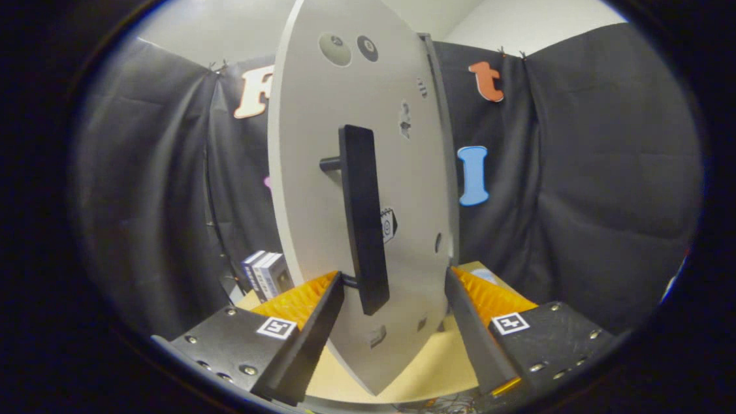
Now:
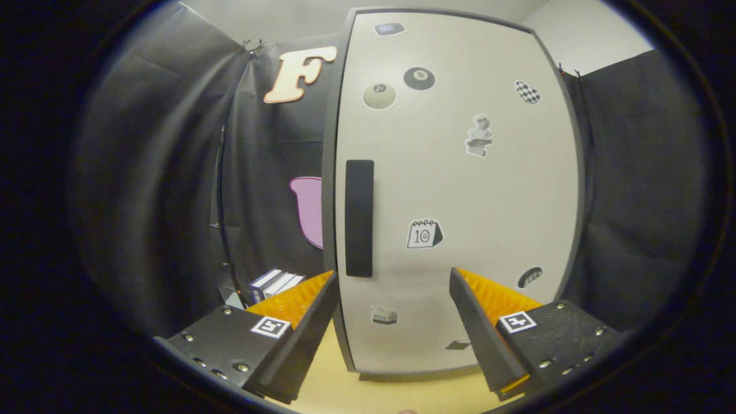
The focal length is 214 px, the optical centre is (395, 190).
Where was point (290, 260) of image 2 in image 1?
[271, 242]
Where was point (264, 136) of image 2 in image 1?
[238, 145]
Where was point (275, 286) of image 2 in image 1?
[261, 262]
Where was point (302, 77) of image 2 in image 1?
[262, 93]
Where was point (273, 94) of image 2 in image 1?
[241, 110]
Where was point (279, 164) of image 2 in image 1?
[254, 168]
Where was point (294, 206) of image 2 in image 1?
[270, 199]
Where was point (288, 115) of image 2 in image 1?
[255, 125]
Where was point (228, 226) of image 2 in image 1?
[220, 222]
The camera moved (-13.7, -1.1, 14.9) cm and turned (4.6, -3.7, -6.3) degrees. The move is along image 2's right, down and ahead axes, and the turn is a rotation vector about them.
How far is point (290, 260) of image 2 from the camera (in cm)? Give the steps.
In image 1: (271, 242)
Lens distortion: too large to triangulate
Depth ≈ 66.0 cm
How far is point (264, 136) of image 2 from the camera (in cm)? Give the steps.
In image 1: (238, 145)
Lens distortion: too large to triangulate
Depth ≈ 65.4 cm
